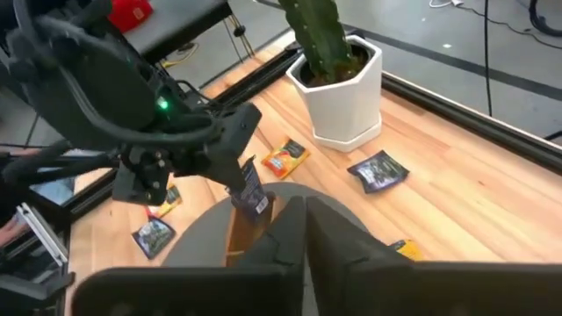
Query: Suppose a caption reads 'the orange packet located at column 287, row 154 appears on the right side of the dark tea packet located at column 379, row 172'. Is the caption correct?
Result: no
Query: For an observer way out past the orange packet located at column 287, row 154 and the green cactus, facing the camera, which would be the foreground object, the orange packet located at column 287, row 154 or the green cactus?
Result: the orange packet
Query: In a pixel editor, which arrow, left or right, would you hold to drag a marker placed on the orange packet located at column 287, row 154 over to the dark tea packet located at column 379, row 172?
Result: right
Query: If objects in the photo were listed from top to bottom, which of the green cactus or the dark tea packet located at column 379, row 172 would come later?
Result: the dark tea packet
